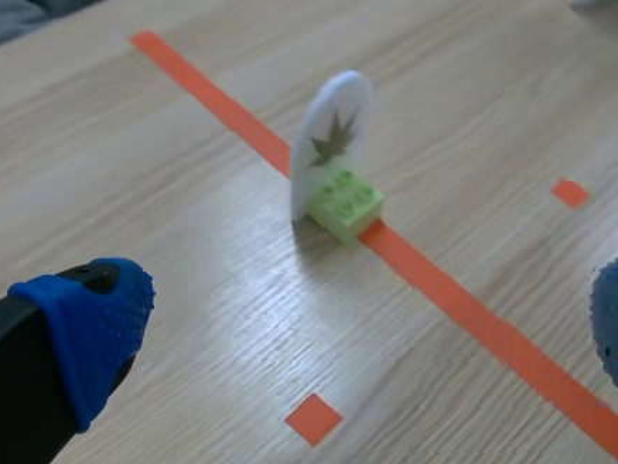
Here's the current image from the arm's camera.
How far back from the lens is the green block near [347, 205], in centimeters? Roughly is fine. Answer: 30 cm.
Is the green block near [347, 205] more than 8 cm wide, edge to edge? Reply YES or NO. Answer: NO.
